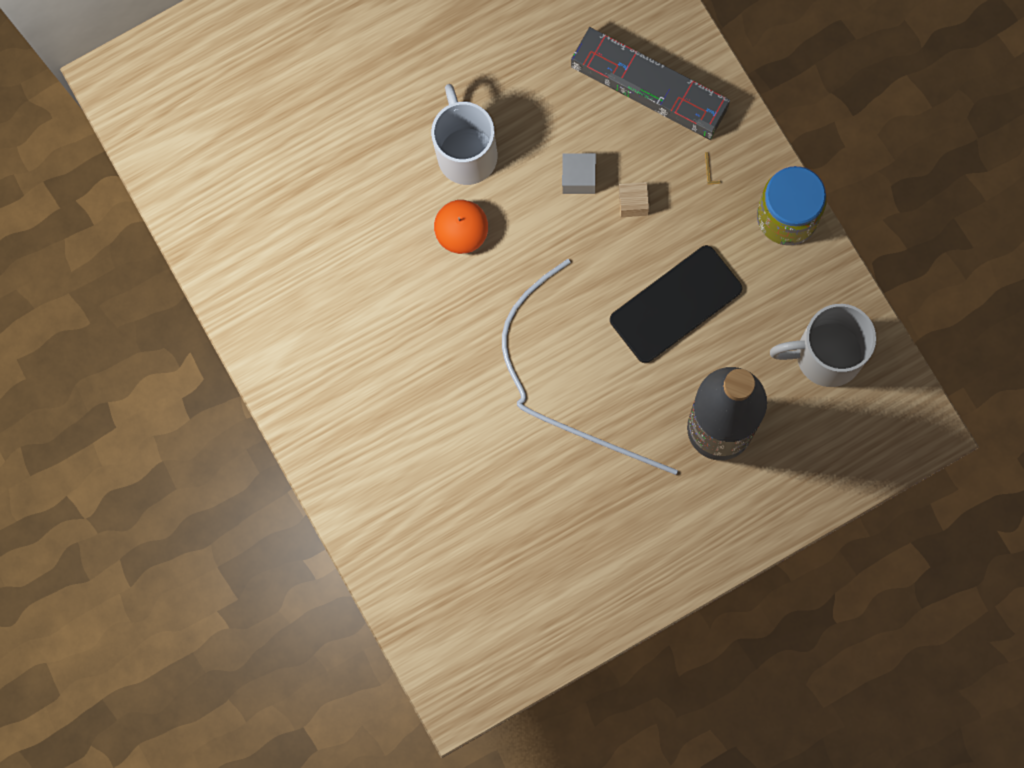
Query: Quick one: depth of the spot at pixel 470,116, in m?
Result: Approximately 2.35 m
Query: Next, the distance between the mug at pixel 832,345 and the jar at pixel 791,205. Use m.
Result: Approximately 0.18 m
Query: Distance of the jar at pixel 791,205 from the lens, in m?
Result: Approximately 2.28 m
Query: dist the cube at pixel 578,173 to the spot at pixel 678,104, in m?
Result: Approximately 0.14 m
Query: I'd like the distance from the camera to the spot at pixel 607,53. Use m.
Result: Approximately 2.38 m
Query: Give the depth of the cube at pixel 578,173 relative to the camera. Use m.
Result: Approximately 2.35 m
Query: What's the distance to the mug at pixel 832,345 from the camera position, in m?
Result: Approximately 2.34 m
